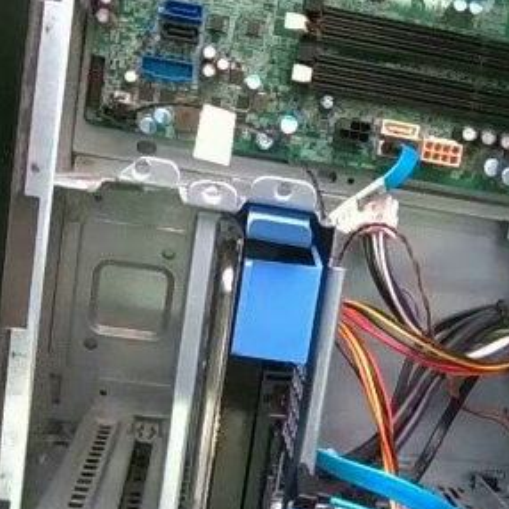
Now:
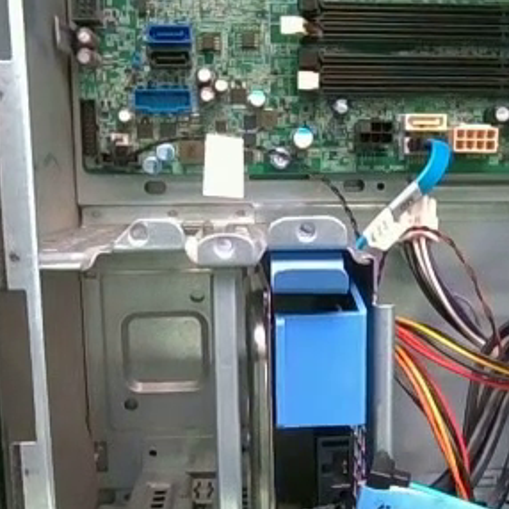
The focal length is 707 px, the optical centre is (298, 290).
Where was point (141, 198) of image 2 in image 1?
[132, 155]
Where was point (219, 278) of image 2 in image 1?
[203, 220]
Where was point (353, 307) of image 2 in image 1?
[311, 262]
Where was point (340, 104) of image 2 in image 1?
[327, 100]
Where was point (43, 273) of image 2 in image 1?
[56, 188]
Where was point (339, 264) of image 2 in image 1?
[305, 223]
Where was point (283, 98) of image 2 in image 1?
[277, 86]
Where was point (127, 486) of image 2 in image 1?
[74, 420]
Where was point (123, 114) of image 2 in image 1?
[129, 75]
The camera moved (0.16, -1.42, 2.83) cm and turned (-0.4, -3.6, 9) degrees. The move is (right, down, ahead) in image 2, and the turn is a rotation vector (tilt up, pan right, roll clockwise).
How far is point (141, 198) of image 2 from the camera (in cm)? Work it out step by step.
Same point in image 1: (132, 155)
Lens distortion: small
Corrected for the turn = (132, 155) rotated by (0.4, 3.6, -9) degrees = (159, 176)
Shift in y = 176 - 198 = -22 px
Pixels from centre = 176 - 290 = -114 px
Depth = (focal length * move down - pixels from centre * move ahead) / shift = (707 * (-1.42) - (-114) * 2.83) / (-22) = (-1003.94 - (-322.62)) / (-22) = -681.32 / (-22) = 31.0 cm
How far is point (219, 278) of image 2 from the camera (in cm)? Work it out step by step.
Same point in image 1: (203, 220)
Lens distortion: small
Corrected for the turn = (203, 220) rotated by (0.4, 3.6, -9) degrees = (238, 228)
Shift in y = 228 - 278 = -50 px
Pixels from centre = 228 - 290 = -62 px
Depth = (focal length * move down - pixels from centre * move ahead) / shift = (707 * (-1.42) - (-62) * 2.83) / (-50) = (-1003.94 - (-175.46)) / (-50) = -828.48 / (-50) = 16.6 cm
